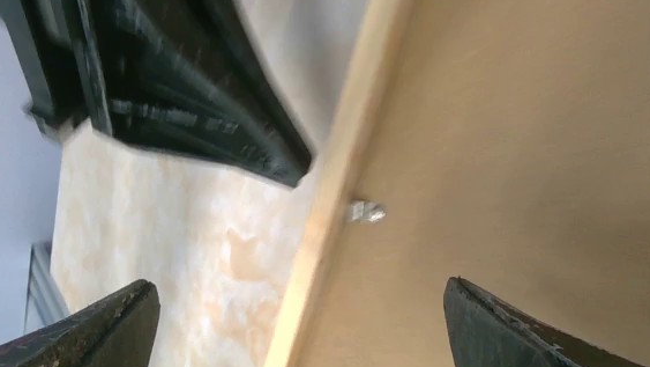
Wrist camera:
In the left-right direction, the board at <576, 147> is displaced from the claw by 3.2 in to the right.
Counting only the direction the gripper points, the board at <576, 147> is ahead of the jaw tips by 1.2 in.
